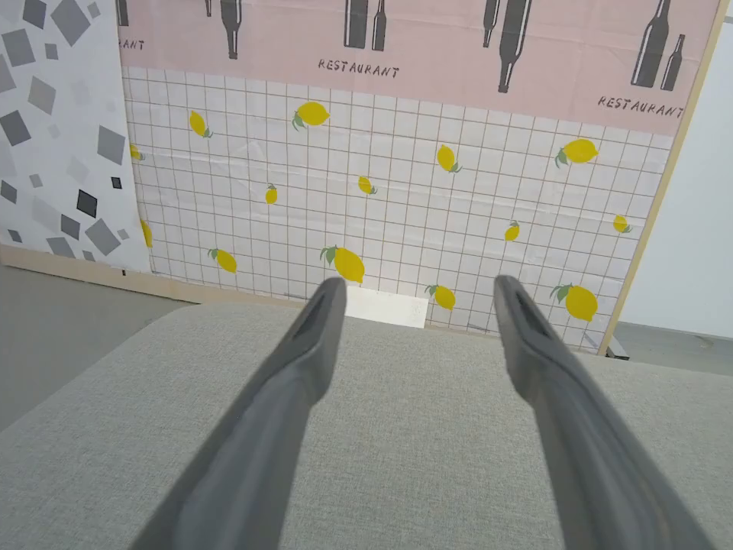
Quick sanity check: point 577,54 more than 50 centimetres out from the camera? Yes
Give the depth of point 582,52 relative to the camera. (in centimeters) Roughly 67.1 centimetres.
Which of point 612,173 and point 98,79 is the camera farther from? That would be point 98,79.
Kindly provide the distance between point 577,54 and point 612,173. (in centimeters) Around 25.5 centimetres, point to point.
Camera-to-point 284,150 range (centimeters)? Depth: 87.9 centimetres.
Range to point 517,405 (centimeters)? About 32.5 centimetres from the camera.
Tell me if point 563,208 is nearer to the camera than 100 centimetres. Yes
